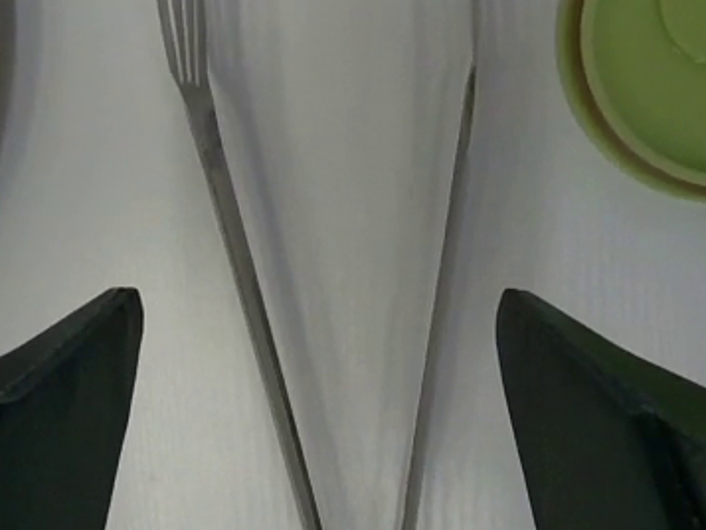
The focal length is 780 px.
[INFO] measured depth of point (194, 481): 30.0 cm
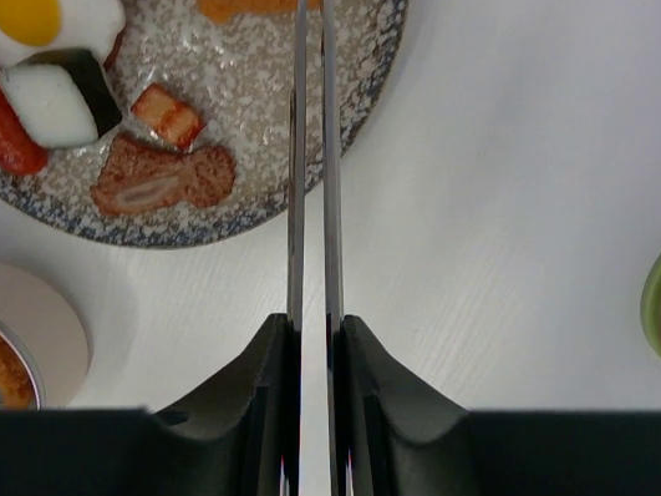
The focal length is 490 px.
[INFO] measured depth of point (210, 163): 26.6 cm
